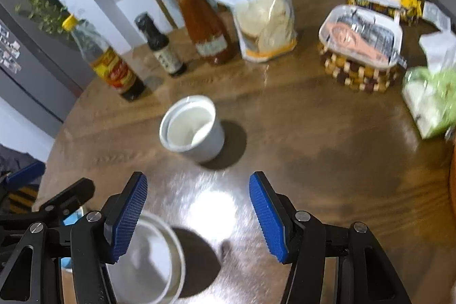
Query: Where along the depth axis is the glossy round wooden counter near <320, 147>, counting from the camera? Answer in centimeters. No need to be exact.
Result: Approximately 25 cm.
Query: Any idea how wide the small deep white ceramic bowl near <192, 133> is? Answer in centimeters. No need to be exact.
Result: I'd put it at 10 cm.
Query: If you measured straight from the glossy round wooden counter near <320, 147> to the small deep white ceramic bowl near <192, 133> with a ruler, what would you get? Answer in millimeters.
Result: roughly 198 mm
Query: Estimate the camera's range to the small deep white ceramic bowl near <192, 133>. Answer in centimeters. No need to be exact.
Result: The depth is 34 cm.
